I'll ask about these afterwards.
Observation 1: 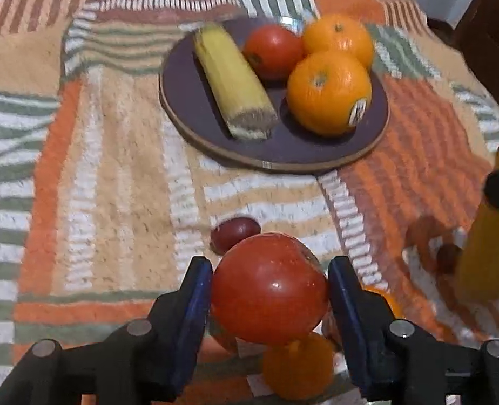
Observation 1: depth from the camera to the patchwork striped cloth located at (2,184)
The camera sees the patchwork striped cloth located at (2,184) at a depth of 0.182 m.

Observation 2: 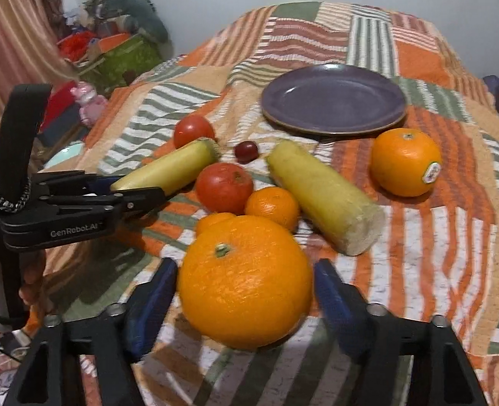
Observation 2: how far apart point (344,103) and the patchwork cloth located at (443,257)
The 3D distance between point (344,103) and the patchwork cloth located at (443,257) comes to 0.214 m.

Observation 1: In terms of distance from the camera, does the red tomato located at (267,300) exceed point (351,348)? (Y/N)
Y

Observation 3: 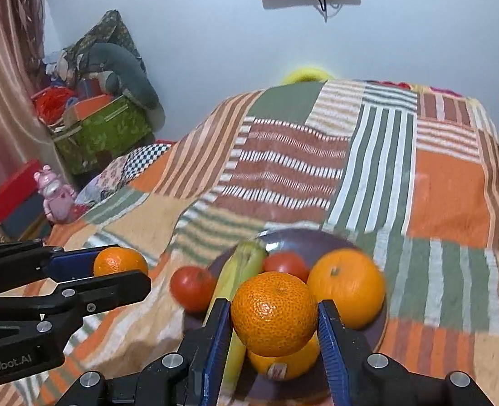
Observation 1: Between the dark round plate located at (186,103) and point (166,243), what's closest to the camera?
Out of the dark round plate located at (186,103) and point (166,243), closest to the camera is point (166,243).

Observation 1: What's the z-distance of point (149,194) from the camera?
In camera coordinates, point (149,194) has a depth of 0.200 m.

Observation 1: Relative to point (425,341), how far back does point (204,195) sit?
The camera's distance to point (204,195) is greater than its distance to point (425,341) by 0.133 m.

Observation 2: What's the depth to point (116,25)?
Point (116,25) lies at roughly 1.020 m from the camera.

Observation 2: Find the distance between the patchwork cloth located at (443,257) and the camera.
The camera depth at the patchwork cloth located at (443,257) is 0.117 m.

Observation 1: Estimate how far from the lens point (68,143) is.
From the lens, point (68,143) is about 0.214 m away.

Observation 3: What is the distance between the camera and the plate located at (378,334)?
In camera coordinates, the plate located at (378,334) has a depth of 0.188 m.

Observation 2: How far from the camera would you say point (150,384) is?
The distance from the camera to point (150,384) is 0.096 m.

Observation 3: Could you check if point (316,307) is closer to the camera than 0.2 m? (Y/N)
Y

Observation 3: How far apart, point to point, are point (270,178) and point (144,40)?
Point (144,40) lies at a distance from point (270,178) of about 1.400 m.

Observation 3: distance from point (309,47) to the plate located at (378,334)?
Point (309,47) and the plate located at (378,334) are 1.210 m apart.

